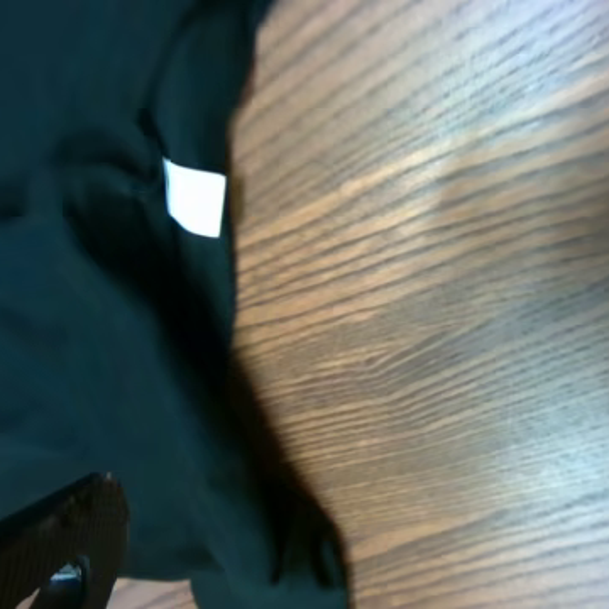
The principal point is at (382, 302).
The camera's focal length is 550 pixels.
**Please report the offset of the white tag from the fingertips as a signed x, y, z triple in inches along the camera axes x forward, y left, z up.**
[5.6, 3.2, 3.4]

